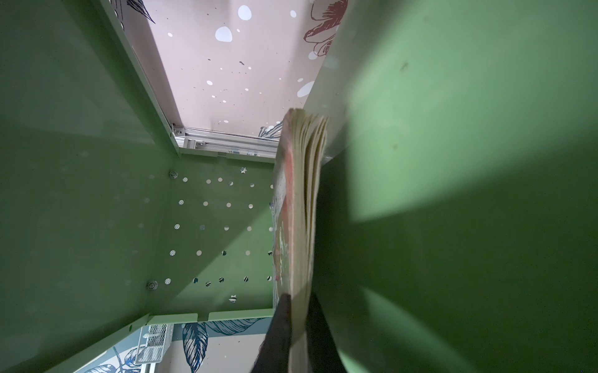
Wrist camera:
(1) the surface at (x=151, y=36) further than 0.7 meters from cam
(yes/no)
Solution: No.
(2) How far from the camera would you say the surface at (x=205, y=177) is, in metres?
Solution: 0.293 meters.
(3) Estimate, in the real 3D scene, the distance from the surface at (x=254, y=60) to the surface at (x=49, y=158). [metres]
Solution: 0.406 meters.
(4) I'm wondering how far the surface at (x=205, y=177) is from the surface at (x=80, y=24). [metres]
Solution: 0.189 meters.
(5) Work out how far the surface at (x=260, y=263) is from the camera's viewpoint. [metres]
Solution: 0.277 meters.
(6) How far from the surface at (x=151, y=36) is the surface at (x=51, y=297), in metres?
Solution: 0.449 meters.
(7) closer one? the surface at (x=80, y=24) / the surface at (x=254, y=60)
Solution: The surface at (x=80, y=24).
